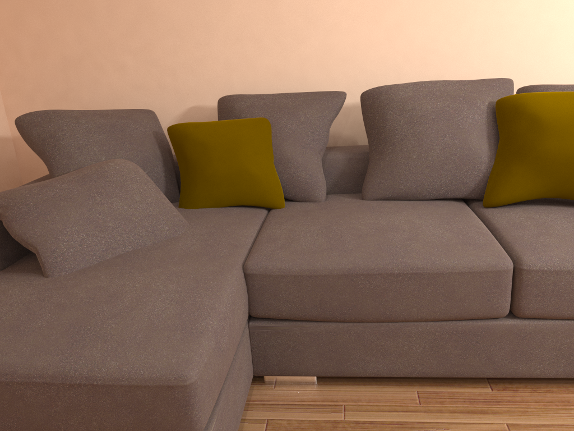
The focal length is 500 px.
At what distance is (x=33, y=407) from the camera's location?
137cm

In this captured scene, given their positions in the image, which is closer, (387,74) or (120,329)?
(120,329)

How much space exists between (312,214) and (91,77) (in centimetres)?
184

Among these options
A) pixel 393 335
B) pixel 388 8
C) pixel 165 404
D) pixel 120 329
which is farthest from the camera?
pixel 388 8

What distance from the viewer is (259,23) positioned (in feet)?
9.76

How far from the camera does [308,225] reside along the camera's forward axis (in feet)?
7.19

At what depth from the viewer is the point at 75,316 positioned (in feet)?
5.03

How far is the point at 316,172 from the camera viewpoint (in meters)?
2.60

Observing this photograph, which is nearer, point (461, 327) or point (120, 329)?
point (120, 329)

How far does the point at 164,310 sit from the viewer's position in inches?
61.5

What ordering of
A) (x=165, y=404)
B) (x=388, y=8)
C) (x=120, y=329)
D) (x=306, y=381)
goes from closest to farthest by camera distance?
(x=165, y=404) → (x=120, y=329) → (x=306, y=381) → (x=388, y=8)

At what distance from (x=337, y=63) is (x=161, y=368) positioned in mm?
2228

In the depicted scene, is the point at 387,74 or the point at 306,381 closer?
the point at 306,381

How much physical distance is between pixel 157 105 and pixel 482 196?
2041mm

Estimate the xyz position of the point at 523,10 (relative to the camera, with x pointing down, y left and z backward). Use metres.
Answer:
(-1.15, -1.33, -2.80)

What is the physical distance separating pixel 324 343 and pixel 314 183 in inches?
36.2

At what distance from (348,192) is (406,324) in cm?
104

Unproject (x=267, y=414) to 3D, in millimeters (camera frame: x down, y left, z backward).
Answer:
(759, 76, -1899)

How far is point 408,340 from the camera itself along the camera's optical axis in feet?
6.26

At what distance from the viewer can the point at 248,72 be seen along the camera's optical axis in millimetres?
3071

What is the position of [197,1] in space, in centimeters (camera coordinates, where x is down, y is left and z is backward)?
(-128, 54, -297)

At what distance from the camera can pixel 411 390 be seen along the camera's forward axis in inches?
77.6

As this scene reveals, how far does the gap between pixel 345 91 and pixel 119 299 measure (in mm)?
1982
